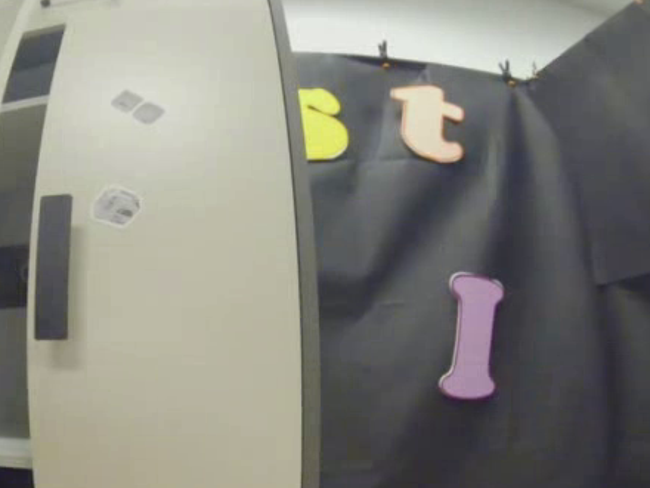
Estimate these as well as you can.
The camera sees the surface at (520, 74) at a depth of 120.3 cm.
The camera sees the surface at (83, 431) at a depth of 34.7 cm.
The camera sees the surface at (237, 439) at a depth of 36.7 cm.
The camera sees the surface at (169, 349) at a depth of 38.4 cm.
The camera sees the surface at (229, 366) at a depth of 38.8 cm.
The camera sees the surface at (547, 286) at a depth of 99.7 cm.
